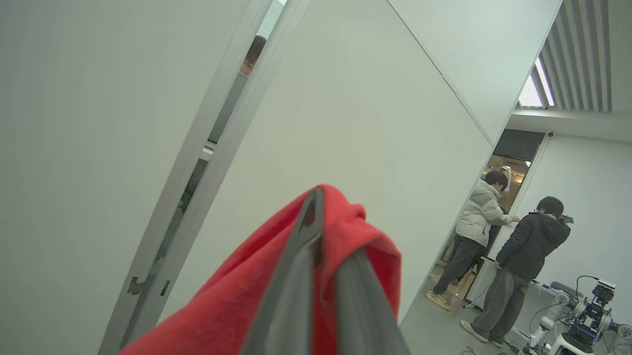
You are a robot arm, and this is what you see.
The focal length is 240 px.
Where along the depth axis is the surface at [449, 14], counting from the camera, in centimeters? 64.1 centimeters
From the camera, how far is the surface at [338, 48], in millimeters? 503 millimeters
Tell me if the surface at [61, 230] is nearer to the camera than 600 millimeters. yep
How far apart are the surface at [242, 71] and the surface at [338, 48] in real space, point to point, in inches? 8.3 inches
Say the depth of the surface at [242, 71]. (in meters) 0.423 meters
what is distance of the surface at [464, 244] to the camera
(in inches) 98.9 inches
